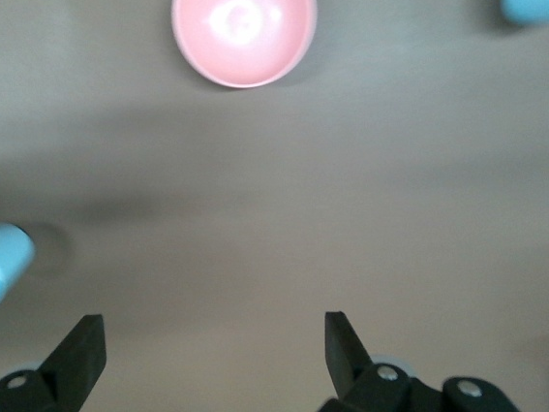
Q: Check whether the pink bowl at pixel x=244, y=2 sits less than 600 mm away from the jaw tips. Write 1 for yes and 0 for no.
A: 1
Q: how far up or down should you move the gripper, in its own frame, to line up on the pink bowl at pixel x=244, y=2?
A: 221 mm up
